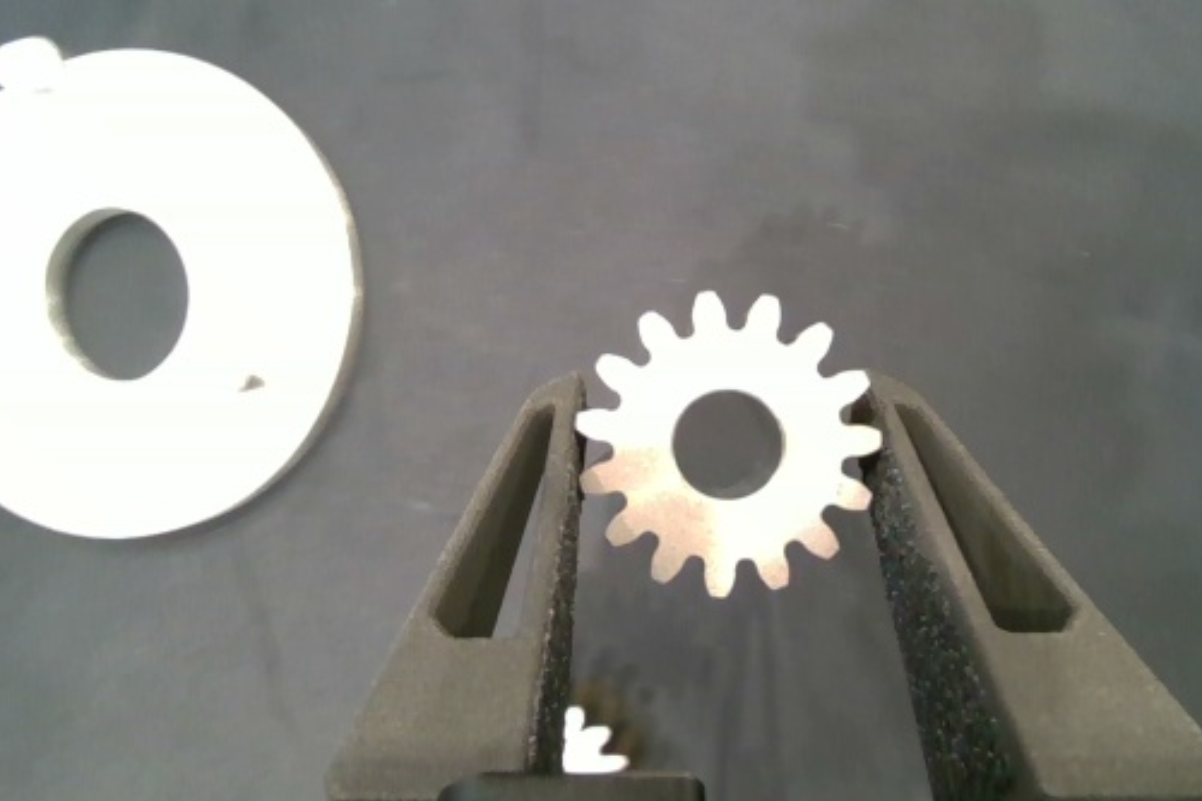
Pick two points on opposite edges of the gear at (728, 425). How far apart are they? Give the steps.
Actual span: about 3.6 cm
Edges: (718, 296), (740, 562)
Span in pixels = sqrt((740 - 718)^2 + (562 - 296)^2) = 267 px
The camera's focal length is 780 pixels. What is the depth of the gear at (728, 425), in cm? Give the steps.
Depth = focal length * actual span / span in pixels = 780 * 3.6 / 267 = 10.5 cm
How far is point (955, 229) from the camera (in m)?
0.202
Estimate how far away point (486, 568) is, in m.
0.086
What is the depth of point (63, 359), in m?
0.224
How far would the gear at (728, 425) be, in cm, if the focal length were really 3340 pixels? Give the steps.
Depth = focal length * actual span / span in pixels = 3340 * 3.6 / 267 = 45.0 cm
